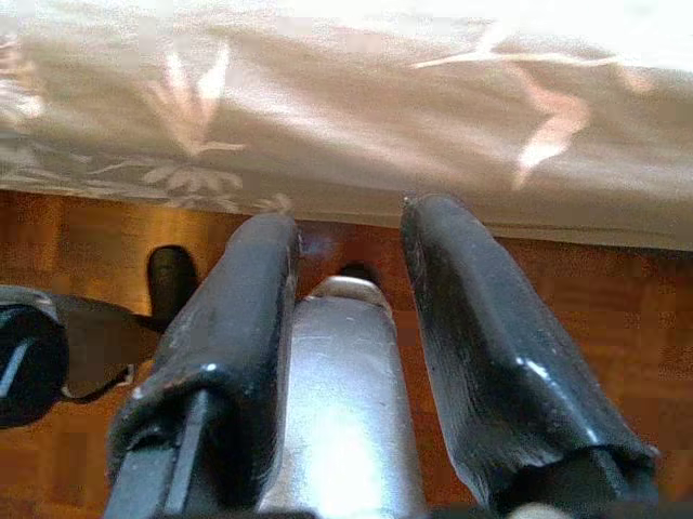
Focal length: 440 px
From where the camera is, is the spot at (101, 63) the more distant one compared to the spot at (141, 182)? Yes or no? no
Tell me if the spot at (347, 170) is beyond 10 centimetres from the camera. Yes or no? yes
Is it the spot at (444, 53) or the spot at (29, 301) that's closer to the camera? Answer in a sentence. Between the spot at (444, 53) and the spot at (29, 301), the one closer to the camera is the spot at (444, 53).
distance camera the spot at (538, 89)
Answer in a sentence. The spot at (538, 89) has a depth from the camera of 22.2 centimetres.
